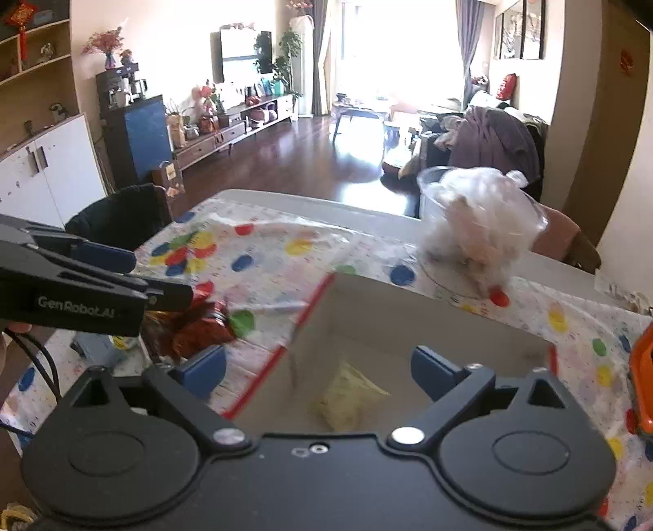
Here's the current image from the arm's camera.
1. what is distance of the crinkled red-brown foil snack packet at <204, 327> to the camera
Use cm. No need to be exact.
37 cm
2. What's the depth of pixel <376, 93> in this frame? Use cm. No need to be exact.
368 cm
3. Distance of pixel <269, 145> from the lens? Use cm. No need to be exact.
348 cm
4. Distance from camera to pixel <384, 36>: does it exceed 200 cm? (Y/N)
Y
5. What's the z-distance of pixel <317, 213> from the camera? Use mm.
654 mm
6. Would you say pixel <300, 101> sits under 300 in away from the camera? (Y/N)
Y
